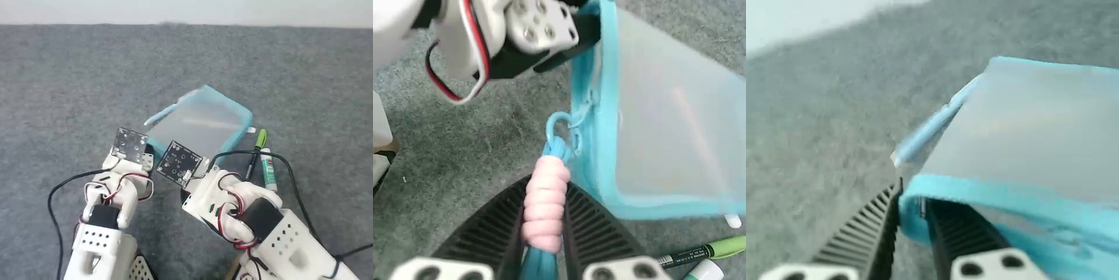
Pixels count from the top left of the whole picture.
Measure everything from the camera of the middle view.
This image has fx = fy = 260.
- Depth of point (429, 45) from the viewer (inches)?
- about 9.2 inches
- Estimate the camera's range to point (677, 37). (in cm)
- about 27.5 centimetres
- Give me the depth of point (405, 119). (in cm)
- about 22.1 centimetres
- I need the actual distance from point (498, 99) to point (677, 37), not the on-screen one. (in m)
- about 0.195 metres
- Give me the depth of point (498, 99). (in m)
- about 0.234 metres
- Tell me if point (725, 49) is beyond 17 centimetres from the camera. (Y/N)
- Y
